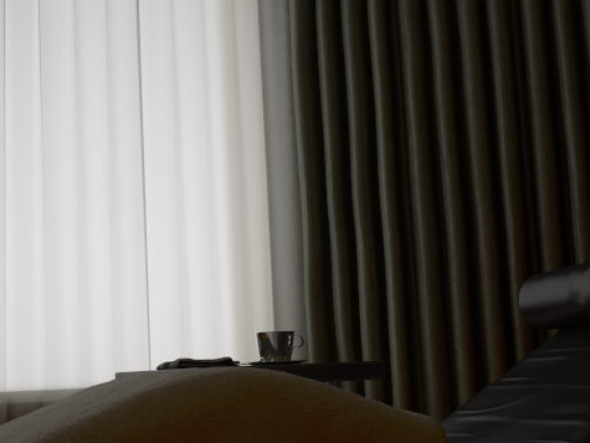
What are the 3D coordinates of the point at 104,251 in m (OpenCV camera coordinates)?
(-0.61, 0.10, 3.52)

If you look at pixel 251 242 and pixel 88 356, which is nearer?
pixel 88 356

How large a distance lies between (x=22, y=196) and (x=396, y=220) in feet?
3.89

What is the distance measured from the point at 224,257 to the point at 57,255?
1.84 ft

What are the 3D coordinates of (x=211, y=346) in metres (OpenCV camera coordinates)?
(-0.27, 0.41, 3.58)

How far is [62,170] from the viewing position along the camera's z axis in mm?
3493

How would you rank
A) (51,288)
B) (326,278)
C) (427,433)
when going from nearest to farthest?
(427,433) → (51,288) → (326,278)

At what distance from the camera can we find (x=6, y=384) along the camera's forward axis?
3.35 meters

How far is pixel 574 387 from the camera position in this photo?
7.13 ft

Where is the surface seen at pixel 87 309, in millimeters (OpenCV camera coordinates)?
(-655, 279, 3431)

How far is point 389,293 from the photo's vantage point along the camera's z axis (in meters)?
3.48

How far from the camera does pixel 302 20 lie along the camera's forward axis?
373 cm

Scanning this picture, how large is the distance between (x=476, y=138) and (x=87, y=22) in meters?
1.32

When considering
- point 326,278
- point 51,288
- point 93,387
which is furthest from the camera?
point 326,278

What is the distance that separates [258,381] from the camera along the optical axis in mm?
1697

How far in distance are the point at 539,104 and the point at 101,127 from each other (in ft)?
4.57

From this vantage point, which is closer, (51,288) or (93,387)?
(93,387)

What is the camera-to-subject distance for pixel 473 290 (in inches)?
136

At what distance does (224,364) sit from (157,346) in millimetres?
887

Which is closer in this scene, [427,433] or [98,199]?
[427,433]

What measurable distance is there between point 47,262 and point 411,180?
1.18m

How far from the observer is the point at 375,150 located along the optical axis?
3637 mm

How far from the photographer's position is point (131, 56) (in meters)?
3.62
